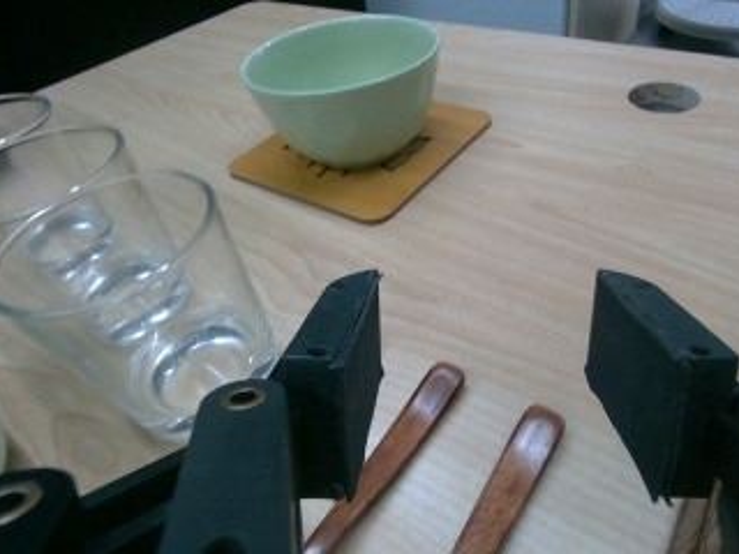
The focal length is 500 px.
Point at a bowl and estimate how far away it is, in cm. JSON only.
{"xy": [349, 72], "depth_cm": 36.1}
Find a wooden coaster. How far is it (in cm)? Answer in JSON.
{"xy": [366, 195], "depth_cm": 30.5}
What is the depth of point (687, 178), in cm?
29.1
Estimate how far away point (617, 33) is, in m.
1.76
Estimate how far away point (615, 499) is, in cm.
17.0
